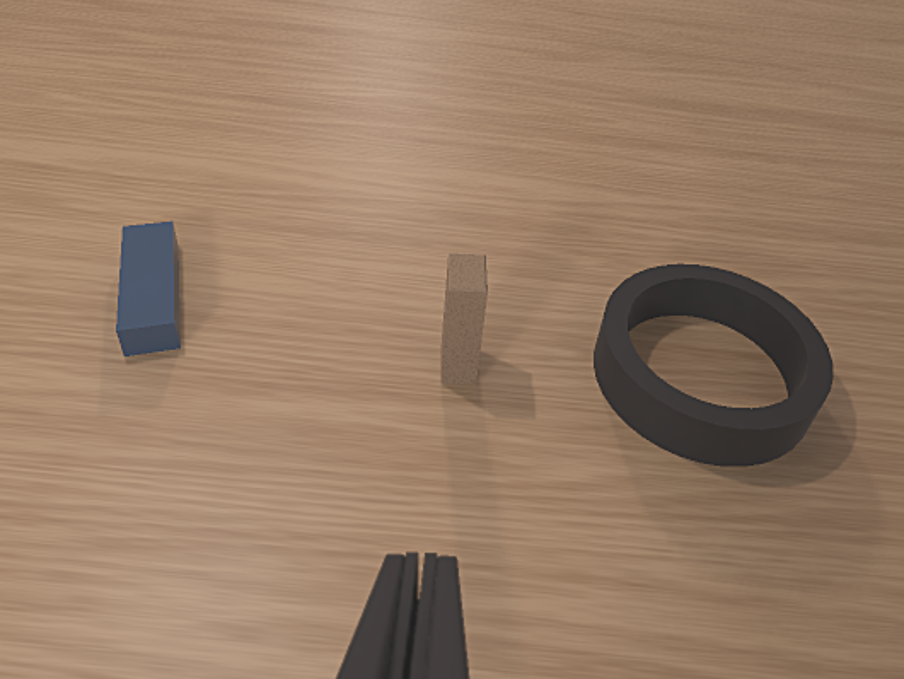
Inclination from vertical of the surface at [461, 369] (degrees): 0°
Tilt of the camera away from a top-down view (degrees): 44°
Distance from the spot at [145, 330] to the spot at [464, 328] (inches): 5.2 inches
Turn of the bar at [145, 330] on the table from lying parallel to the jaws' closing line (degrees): 71°
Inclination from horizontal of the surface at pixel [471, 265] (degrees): 0°
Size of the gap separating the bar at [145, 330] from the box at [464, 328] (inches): 4.4 inches
